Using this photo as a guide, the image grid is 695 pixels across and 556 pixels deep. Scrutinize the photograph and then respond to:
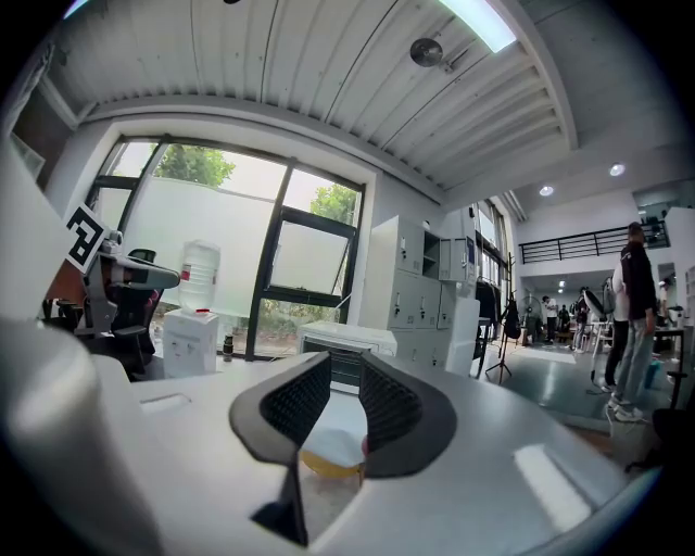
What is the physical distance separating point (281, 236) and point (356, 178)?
112.5 centimetres

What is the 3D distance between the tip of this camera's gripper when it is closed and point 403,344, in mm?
1265

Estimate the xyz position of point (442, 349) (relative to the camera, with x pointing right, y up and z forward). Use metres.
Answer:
(0.955, -0.735, 1.377)

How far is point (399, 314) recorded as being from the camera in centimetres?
116.6

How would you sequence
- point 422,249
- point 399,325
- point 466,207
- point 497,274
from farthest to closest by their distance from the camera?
point 497,274 → point 466,207 → point 422,249 → point 399,325

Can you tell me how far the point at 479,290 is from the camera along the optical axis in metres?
2.43

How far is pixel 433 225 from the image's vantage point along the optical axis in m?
2.05

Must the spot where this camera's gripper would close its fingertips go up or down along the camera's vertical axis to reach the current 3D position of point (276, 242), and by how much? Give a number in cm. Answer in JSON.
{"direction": "up", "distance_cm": 35.3}

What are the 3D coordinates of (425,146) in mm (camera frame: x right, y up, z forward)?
(896, 1404, 1445)

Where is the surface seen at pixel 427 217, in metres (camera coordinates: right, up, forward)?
(1.110, 0.740, 2.000)

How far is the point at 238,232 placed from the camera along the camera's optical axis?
1402mm

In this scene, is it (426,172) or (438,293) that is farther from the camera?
(426,172)

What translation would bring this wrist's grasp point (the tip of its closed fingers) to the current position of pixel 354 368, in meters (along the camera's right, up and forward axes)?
(0.054, -0.365, 0.556)

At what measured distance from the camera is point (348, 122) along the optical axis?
1347 millimetres

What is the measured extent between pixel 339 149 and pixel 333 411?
2085mm

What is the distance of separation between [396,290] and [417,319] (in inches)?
13.10

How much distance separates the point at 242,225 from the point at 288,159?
2.953 feet

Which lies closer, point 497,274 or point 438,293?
point 438,293

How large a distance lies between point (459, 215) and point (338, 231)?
2197 millimetres

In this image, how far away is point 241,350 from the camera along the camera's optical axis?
134.1cm

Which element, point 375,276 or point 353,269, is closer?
point 375,276

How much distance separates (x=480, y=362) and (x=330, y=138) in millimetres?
3563

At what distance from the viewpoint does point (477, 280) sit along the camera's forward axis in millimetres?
2521

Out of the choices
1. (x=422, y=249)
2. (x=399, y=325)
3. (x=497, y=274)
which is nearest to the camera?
(x=399, y=325)

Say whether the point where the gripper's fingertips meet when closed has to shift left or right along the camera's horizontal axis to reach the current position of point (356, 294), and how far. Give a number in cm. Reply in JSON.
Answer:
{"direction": "right", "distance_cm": 13.3}

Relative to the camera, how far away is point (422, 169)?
1.81m

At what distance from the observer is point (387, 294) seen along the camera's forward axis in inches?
46.83
